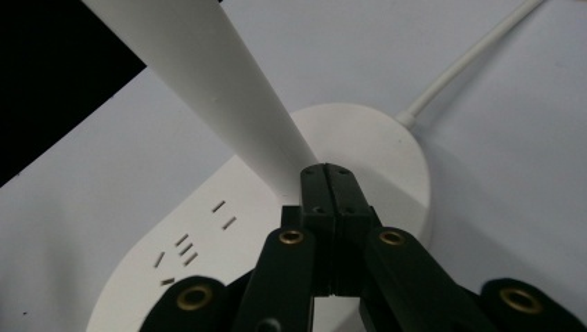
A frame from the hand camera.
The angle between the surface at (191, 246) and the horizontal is 1 deg.
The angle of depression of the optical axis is 50 deg.
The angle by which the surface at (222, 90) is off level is 88 deg.
